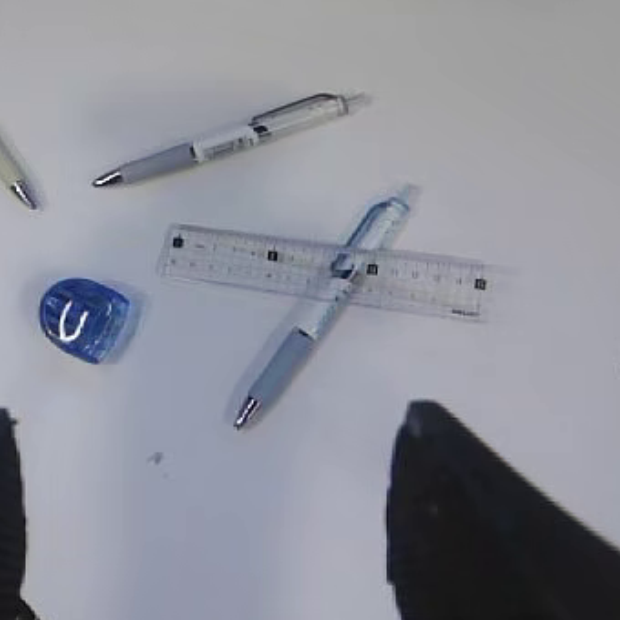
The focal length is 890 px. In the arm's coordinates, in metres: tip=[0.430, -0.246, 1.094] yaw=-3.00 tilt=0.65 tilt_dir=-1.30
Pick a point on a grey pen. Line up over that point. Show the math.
Grey pen: pixel (310, 112)
Going straight down, the gripper lands at: (255, 434)
Error right in the picture ≈ 0.033 m
Error up in the picture ≈ 0.163 m
Picture right, in the arm's axes = (cos(yaw), sin(yaw)) = (cos(-3.00), sin(-3.00)) = (-0.990, -0.141)
Picture up, in the arm's axes = (-sin(yaw), cos(yaw)) = (0.141, -0.990)
Move = error right × picture right + error up × picture up = 0.033 × (-0.990, -0.141) + 0.163 × (0.141, -0.990) = (-0.010, -0.166) m
Goal = tip + move = (0.430, -0.246) + (-0.010, -0.166) = (0.420, -0.412) m
Length of the move = √((-0.010)² + (-0.166)²) = 0.166 m
Lined up before the move (within 0.02 m)? 0.166 ≥ 0.02, so no
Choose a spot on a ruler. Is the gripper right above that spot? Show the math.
Ruler: pixel (429, 285)
Going straight down, the gripper lands at: (255, 434)
Error right in the picture ≈ 0.086 m
Error up in the picture ≈ 0.070 m
Picture right, in the arm's axes = (cos(yaw), sin(yaw)) = (cos(-3.00), sin(-3.00)) = (-0.990, -0.141)
Picture up, in the arm's axes = (-sin(yaw), cos(yaw)) = (0.141, -0.990)
Move = error right × picture right + error up × picture up = 0.086 × (-0.990, -0.141) + 0.070 × (0.141, -0.990) = (-0.075, -0.081) m
Goal = tip + move = (0.430, -0.246) + (-0.075, -0.081) = (0.355, -0.327) m
Length of the move = √((-0.075)² + (-0.081)²) = 0.110 m
Lined up (within 0.02 m)? 0.110 ≥ 0.02, so no
